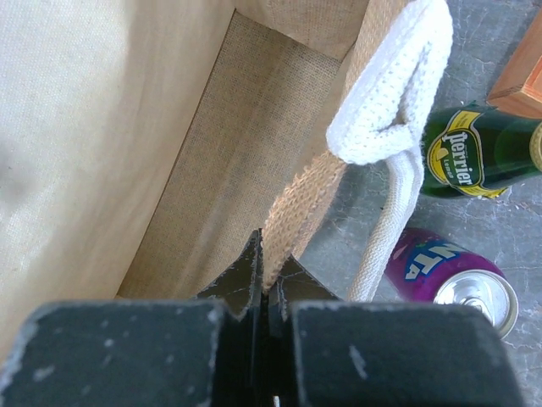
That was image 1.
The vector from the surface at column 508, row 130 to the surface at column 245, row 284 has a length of 0.169 m.
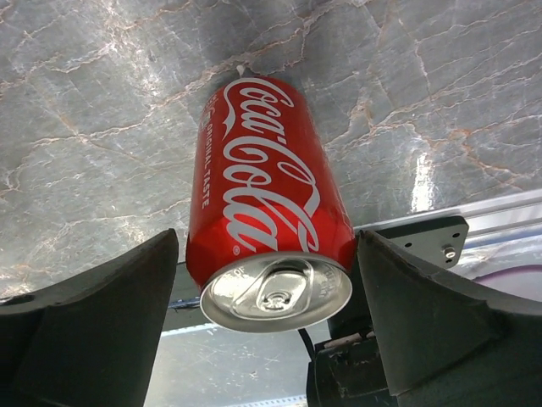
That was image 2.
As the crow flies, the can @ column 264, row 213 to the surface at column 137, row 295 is 0.047 m.
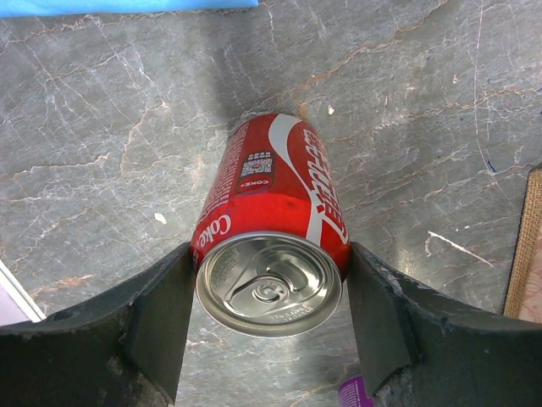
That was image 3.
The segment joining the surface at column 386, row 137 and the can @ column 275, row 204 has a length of 0.123 m.
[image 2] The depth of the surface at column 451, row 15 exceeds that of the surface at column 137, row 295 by 0.058 m.
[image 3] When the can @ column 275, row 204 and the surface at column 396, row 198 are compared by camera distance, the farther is the surface at column 396, row 198.
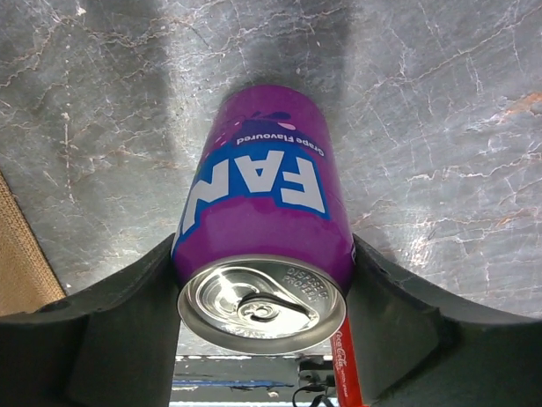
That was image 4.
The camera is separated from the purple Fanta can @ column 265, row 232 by 0.101 m.
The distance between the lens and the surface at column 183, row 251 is 0.107 m.
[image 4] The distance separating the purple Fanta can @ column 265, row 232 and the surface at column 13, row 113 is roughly 0.180 m.
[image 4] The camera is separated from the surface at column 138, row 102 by 0.186 m.
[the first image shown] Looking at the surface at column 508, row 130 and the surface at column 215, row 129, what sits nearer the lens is the surface at column 508, row 130.
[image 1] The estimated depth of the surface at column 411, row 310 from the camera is 0.033 m.
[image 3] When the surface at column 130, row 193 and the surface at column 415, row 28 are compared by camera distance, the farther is the surface at column 130, row 193.
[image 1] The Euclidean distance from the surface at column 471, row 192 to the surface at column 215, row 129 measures 0.221 m.
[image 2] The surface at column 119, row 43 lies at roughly 0.158 m from the camera.
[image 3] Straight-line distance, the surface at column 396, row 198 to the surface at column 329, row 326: 0.143 m.
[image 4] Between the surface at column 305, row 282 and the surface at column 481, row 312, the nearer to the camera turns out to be the surface at column 481, row 312.
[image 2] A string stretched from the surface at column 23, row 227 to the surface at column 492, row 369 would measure 0.290 m.
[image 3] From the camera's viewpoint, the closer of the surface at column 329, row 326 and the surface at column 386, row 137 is the surface at column 386, row 137.
